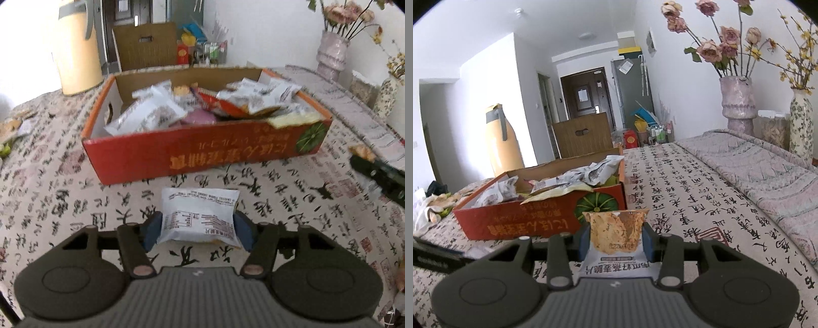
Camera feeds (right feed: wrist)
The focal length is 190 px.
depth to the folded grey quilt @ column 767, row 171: 30.0 centimetres.
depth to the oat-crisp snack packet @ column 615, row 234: 13.2 centimetres.
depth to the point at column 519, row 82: 236.5 centimetres.
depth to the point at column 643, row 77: 272.7 centimetres.
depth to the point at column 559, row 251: 7.6 centimetres.
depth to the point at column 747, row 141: 45.7 centimetres.
